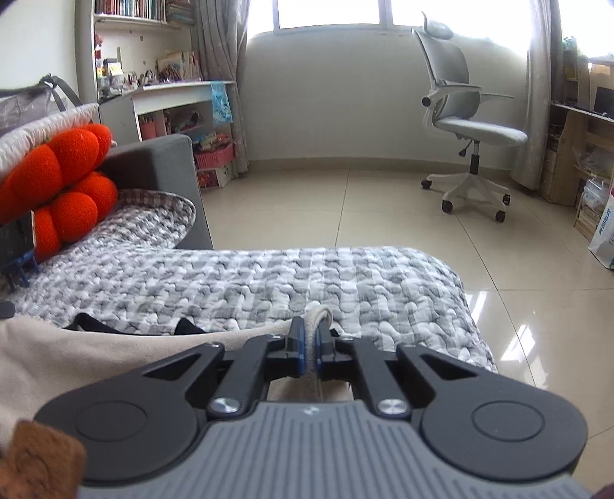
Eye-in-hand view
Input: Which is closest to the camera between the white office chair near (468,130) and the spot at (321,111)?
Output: Should be the white office chair near (468,130).
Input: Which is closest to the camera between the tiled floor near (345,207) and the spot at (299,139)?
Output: Should be the tiled floor near (345,207).
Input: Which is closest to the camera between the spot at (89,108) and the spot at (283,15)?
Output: Should be the spot at (89,108).
